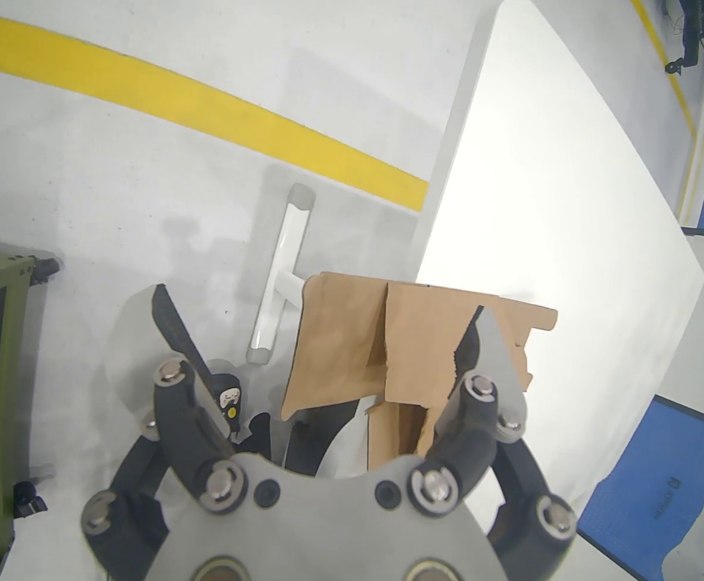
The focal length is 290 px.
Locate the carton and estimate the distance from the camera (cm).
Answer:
(351, 344), 16.4 cm

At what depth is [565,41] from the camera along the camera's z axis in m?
1.135

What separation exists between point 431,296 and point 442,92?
3.200ft

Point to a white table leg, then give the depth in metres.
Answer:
[282,271], 0.712 metres

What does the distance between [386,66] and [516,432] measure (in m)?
0.966

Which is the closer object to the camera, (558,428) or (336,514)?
(336,514)

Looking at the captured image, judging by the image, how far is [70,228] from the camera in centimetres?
52.0

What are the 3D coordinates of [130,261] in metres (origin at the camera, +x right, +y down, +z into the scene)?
(-0.494, -0.065, 0.586)

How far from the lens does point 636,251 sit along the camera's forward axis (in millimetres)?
368

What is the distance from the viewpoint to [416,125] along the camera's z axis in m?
0.875

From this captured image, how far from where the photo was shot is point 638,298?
43.5 cm

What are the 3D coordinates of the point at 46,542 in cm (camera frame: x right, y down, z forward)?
(-81.5, 67.8, 59.0)

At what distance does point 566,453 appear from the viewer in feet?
1.570

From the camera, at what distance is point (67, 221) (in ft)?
1.690

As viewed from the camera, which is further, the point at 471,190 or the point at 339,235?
the point at 339,235

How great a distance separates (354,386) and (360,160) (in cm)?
76.1

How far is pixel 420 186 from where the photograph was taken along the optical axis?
93.3 centimetres

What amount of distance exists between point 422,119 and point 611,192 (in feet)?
2.422
